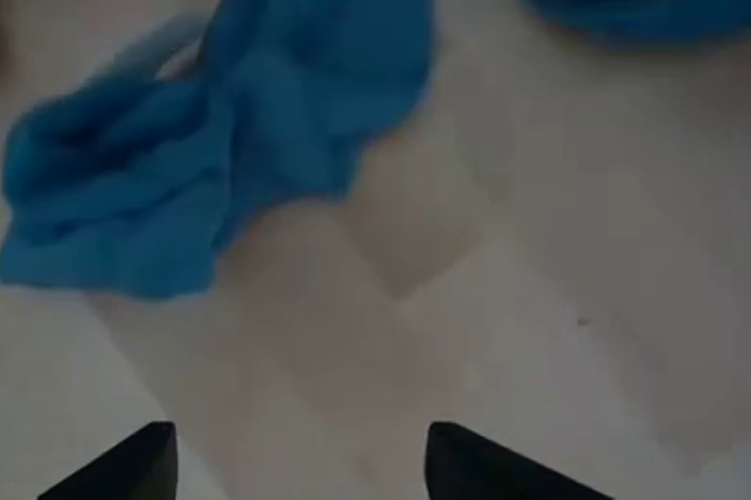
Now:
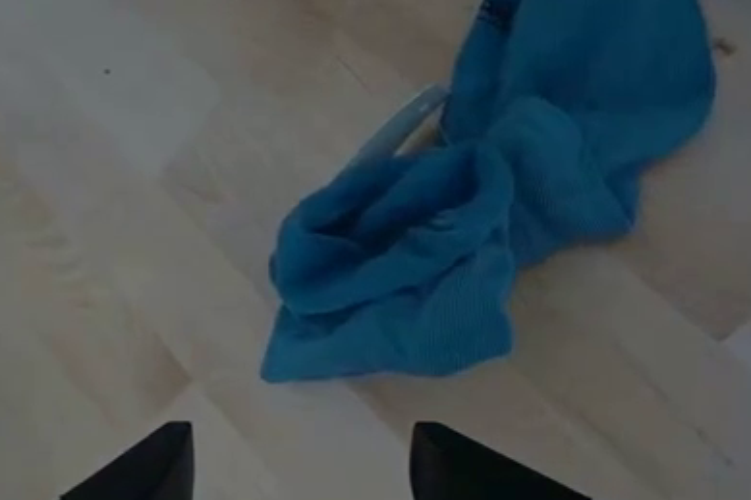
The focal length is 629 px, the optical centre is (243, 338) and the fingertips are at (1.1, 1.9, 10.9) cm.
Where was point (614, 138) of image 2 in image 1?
[341, 106]
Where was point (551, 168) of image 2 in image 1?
[277, 121]
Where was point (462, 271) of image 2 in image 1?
[173, 203]
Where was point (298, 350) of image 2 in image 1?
[26, 254]
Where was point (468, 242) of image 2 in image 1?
[178, 176]
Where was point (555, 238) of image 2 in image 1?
[277, 188]
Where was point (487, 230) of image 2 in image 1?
[199, 168]
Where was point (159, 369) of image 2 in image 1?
out of view
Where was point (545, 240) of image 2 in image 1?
[268, 189]
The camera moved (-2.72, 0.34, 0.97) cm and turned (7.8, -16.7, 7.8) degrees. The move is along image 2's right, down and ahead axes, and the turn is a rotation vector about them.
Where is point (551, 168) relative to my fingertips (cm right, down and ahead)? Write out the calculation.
Same point in image 1: (277, 121)
Lens distortion: small
With the camera's turn undone = (277, 121) rotated by (-7.8, 16.7, -7.8) degrees = (439, 189)
Parallax in x = 439 - 551 = -112 px
Pixels from centre = 439 - 243 = 196 px
Depth = (focal length * move right - pixels from centre * move ahead) / parallax = (629 * (-2.72) - 196 * 0.97) / (-112) = (-1710.88 - 190.12) / (-112) = -1901 / (-112) = 17.0 cm
Right of the camera = (x - centre x) * depth / focal length = (551 - 243) * 17.0 / 629 = 8.3 cm
Down from the camera = (y - centre y) * depth / focal length = (168 - 338) * 17.0 / 629 = -4.6 cm
Offset = (right, down, depth) - fingertips = (8.3, -4.6, 17.0) - (1.1, 1.9, 10.9) = (7.2, -6.5, 6.1) cm
If I closed now, would that point be between the fingertips? no
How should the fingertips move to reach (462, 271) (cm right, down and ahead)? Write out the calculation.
Same point in image 1: (173, 203)
Lens distortion: small
With the camera's turn undone = (173, 203) rotated by (-7.8, 16.7, -7.8) degrees = (345, 288)
Parallax in x = 345 - 462 = -117 px
Pixels from centre = 345 - 243 = 102 px
Depth = (focal length * move right - pixels from centre * move ahead) / parallax = (629 * (-2.72) - 102 * 0.97) / (-117) = (-1710.88 - 98.94) / (-117) = -1809.82 / (-117) = 15.5 cm
Right of the camera = (x - centre x) * depth / focal length = (462 - 243) * 15.5 / 629 = 5.4 cm
Down from the camera = (y - centre y) * depth / focal length = (271 - 338) * 15.5 / 629 = -1.7 cm
Offset = (right, down, depth) - fingertips = (5.4, -1.7, 15.5) - (1.1, 1.9, 10.9) = (4.3, -3.6, 4.6) cm
If I closed now, would that point be between the fingertips? no
